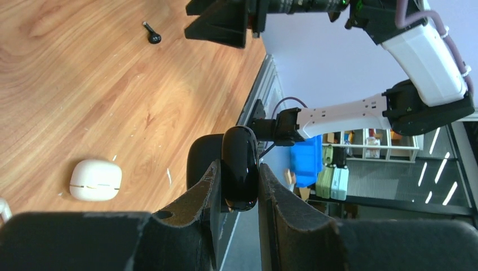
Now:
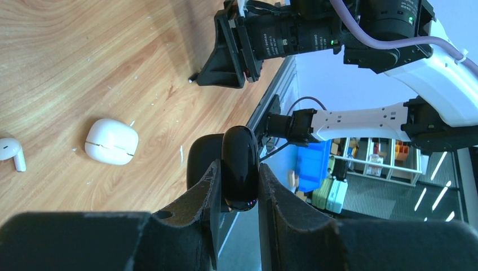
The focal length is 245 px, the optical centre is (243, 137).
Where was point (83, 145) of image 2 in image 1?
[68, 189]
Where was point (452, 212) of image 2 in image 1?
[455, 182]
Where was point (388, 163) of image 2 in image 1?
[385, 144]
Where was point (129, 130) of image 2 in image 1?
[111, 166]
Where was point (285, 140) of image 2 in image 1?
[271, 142]
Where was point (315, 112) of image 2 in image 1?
[299, 110]
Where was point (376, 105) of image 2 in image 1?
[357, 98]
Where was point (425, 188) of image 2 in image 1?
[425, 163]
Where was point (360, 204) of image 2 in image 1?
[364, 187]
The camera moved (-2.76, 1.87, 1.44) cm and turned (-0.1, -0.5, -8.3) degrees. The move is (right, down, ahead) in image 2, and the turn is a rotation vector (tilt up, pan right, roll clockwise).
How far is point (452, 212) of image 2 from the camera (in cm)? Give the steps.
In image 1: (455, 182)
Lens distortion: small
Without the rotation = (455, 182) rotated by (0.1, 0.5, 8.3) degrees = (450, 212)
Disparity in x = 450 - 452 = -2 px, too small to triangulate
Estimated depth ≈ 372.3 cm
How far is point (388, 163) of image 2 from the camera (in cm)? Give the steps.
In image 1: (385, 144)
Lens distortion: small
Without the rotation = (385, 144) rotated by (0.1, 0.5, 8.3) degrees = (385, 164)
Disparity in x = 385 - 388 = -3 px, too small to triangulate
Estimated depth ≈ 409.6 cm
